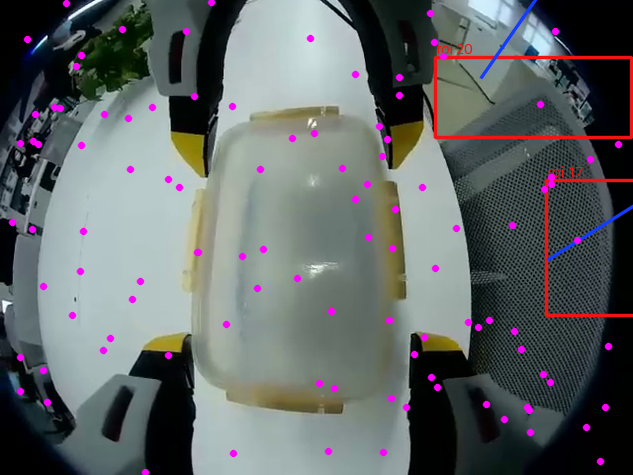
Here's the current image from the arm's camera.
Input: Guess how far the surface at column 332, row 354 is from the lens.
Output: 14.4 centimeters
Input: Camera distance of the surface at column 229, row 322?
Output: 15.6 centimeters
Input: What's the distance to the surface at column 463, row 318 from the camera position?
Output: 14.7 centimeters
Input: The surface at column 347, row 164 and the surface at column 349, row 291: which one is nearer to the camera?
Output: The surface at column 349, row 291
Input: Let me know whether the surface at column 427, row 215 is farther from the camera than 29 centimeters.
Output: No
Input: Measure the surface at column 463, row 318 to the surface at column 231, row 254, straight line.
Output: 21.9 centimeters
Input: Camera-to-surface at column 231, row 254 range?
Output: 16.9 centimeters
